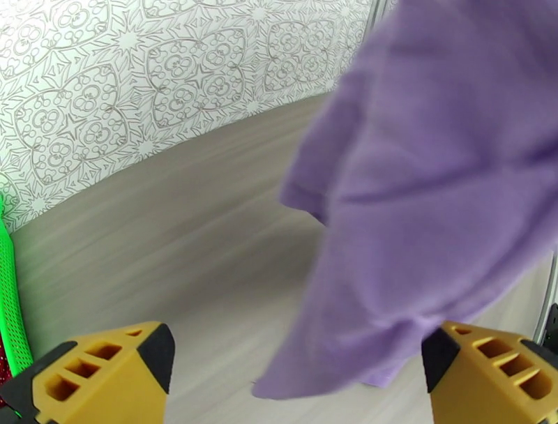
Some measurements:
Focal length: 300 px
The camera is separated from point 329,58 by 66.4 centimetres.
A string stretched from point 275,102 to point 222,328 would measure 51.0 centimetres.
Along the camera's viewing axis, point 234,174 is 48.0 centimetres out.
Of point 139,215 and point 275,102, the one nearer the lens is point 139,215.
In this image, the depth of point 232,324 is roughly 31.7 centimetres.
